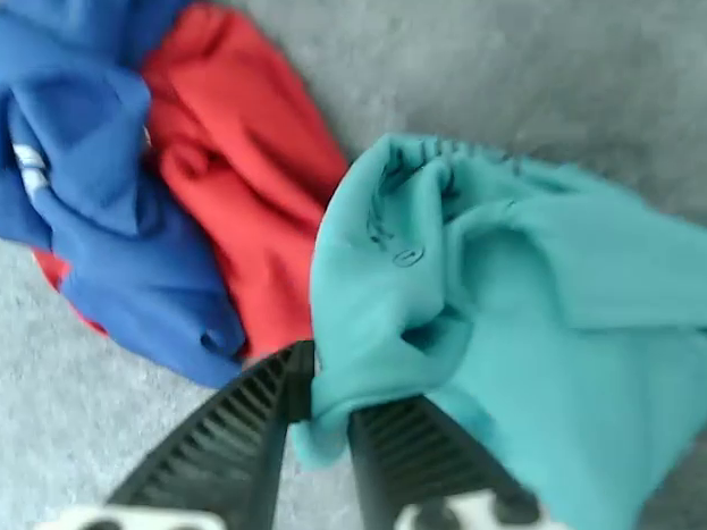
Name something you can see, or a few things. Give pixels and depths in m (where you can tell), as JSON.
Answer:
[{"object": "red shirt", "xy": [253, 211], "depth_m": 0.186}, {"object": "blue shirt", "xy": [101, 200], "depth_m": 0.166}, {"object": "teal shirt", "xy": [497, 291]}]

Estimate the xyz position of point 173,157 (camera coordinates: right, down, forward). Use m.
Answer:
(-0.065, -0.039, 0.185)

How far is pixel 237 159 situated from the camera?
18.7cm

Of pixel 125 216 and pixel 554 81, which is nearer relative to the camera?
pixel 125 216

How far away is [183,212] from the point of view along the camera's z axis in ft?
0.615

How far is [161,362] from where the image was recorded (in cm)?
21.8

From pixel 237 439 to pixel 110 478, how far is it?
0.741 ft

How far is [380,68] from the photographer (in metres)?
0.238

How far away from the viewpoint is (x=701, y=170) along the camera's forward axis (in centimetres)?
21.7

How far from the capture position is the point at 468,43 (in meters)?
0.231

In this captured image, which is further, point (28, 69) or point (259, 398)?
point (28, 69)

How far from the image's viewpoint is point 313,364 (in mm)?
122

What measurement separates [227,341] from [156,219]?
53mm

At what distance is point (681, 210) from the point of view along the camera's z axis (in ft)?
0.718

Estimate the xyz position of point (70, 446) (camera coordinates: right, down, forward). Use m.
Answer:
(-0.154, 0.099, 0.277)

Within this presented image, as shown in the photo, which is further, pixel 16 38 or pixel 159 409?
pixel 159 409

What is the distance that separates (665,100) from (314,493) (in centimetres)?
24.0

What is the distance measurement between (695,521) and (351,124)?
23.6cm
